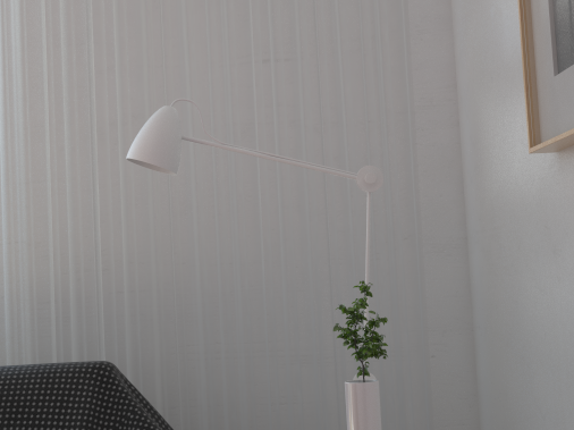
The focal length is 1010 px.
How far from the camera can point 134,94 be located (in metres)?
2.38

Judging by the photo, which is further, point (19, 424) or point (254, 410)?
point (254, 410)

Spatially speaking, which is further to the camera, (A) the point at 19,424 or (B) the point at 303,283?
(B) the point at 303,283

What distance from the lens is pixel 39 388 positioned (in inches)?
81.3

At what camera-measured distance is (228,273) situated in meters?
2.37

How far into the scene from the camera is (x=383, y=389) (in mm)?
2390

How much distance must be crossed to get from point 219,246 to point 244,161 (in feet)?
0.69

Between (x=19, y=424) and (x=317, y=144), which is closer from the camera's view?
(x=19, y=424)

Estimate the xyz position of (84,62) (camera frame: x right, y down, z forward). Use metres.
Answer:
(-0.48, -0.36, 2.38)

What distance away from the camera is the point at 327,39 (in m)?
2.42

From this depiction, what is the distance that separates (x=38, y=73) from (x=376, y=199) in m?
0.86

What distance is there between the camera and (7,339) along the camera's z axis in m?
2.33

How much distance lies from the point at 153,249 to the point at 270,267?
0.92ft

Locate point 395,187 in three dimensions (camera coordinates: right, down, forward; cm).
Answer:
(26, -7, 243)

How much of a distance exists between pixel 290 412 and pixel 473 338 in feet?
1.60

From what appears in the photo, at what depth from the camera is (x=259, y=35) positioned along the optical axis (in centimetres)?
243

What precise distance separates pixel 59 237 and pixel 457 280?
97cm

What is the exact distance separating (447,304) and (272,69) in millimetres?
716

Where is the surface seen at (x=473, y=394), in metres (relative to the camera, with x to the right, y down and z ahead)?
(0.46, 0.44, 2.47)

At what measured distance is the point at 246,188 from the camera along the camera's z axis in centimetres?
238

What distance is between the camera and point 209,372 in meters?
2.37
